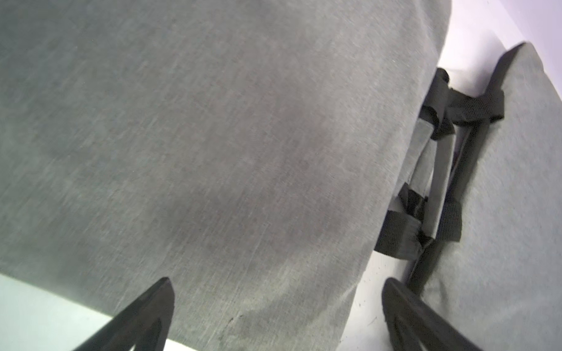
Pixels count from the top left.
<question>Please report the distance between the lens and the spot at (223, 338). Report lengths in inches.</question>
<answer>5 in</answer>
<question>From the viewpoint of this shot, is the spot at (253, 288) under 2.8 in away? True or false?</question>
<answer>false</answer>
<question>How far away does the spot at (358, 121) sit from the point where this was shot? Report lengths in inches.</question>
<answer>6 in</answer>
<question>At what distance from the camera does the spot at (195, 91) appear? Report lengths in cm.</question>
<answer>12 cm</answer>
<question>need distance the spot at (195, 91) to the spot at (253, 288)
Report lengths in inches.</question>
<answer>5 in</answer>
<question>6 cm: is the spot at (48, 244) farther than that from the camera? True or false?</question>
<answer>true</answer>
